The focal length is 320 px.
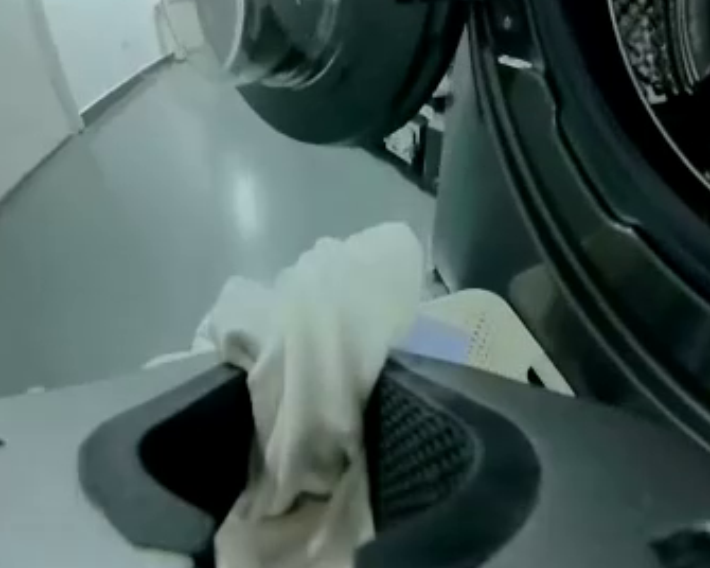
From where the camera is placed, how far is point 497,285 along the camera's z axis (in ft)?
1.131

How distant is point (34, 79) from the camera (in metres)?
0.806

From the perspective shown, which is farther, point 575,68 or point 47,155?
point 47,155

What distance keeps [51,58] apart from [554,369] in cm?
209.0

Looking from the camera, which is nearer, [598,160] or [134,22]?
[598,160]

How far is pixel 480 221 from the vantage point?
13.48 inches

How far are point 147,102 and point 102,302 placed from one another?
64.91 inches

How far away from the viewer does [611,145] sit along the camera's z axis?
0.562 ft

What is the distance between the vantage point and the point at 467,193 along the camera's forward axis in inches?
13.88

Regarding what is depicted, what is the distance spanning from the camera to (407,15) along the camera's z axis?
0.679 ft

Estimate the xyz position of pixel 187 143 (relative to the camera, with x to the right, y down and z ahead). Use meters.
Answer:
(-0.625, -0.502, 1.002)

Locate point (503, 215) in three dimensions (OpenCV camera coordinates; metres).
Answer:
(0.146, -0.061, 0.297)

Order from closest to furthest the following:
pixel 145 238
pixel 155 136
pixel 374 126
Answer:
1. pixel 374 126
2. pixel 145 238
3. pixel 155 136

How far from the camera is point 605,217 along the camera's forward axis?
0.652ft

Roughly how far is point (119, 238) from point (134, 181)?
310 mm

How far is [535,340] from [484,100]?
0.225m

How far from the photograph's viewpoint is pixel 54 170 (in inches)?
35.79

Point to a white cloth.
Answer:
(304, 357)
